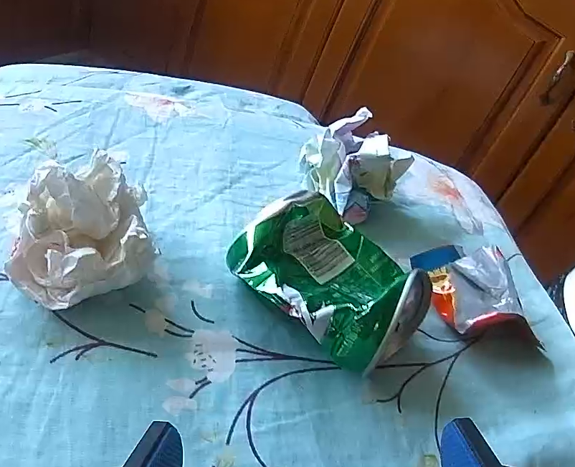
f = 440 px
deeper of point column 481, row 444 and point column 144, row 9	point column 144, row 9
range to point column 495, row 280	24.1cm
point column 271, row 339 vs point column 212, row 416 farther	point column 271, row 339
